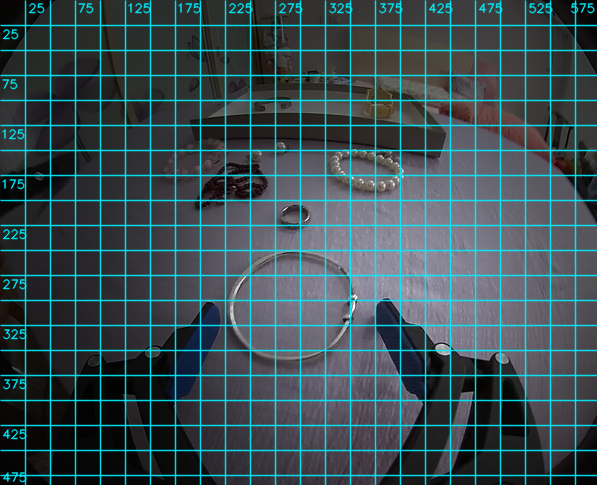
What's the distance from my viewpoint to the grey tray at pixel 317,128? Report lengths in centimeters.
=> 23.9 cm
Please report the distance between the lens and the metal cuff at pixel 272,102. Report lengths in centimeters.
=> 37.6 cm
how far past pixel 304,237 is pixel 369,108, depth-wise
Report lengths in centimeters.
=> 13.9 cm
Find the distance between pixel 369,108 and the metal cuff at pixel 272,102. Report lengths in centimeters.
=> 18.7 cm
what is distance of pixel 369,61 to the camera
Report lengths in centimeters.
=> 151.0 cm
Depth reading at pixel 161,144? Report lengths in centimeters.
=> 30.7 cm
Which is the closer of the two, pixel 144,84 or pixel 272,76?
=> Pixel 144,84
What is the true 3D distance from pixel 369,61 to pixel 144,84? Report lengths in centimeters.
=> 180.5 cm
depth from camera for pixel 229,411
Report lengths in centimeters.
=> 8.7 cm
